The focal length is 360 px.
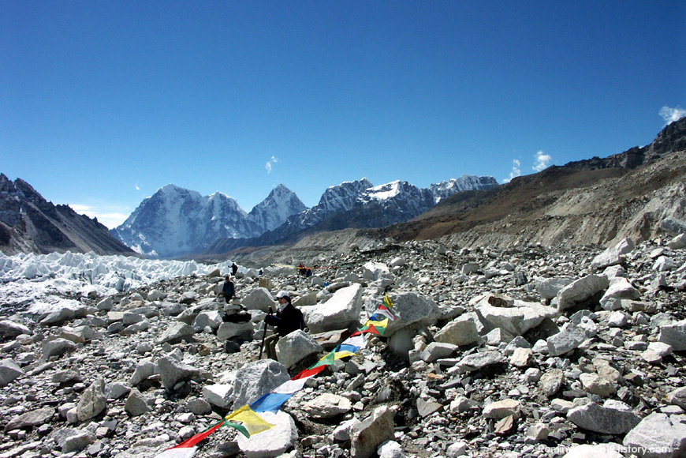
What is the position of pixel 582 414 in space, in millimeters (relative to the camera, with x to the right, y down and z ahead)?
(2131, 1646, 3211)

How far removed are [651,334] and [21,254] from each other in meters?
28.0

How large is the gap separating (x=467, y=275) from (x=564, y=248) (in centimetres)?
806

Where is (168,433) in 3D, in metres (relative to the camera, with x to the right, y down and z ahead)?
(-2.30, 2.68, 4.75)

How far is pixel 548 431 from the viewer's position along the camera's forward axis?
3.24 metres

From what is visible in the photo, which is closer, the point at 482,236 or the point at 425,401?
the point at 425,401

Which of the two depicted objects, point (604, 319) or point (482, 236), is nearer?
point (604, 319)

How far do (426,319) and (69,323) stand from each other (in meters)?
11.8

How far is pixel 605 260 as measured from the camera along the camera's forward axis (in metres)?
8.59

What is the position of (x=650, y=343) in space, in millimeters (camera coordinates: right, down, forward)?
(3719, 1389, 4367)

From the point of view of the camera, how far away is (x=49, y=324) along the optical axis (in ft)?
38.7

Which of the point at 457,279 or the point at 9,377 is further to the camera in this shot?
the point at 457,279

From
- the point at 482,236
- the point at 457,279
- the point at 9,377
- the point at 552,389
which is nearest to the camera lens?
the point at 552,389

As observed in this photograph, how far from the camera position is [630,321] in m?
5.15

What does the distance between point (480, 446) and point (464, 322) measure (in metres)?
2.27

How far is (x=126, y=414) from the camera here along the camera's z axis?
525cm

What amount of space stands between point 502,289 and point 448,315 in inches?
117

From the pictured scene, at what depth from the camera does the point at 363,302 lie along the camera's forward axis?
10.0 meters

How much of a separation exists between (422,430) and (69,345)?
8.60 meters

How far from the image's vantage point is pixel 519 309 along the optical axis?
5.71m

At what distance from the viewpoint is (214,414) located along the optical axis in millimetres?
5137

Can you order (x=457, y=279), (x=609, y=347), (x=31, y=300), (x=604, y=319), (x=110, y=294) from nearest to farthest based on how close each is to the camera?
(x=609, y=347) → (x=604, y=319) → (x=457, y=279) → (x=31, y=300) → (x=110, y=294)

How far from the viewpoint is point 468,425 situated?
12.3ft
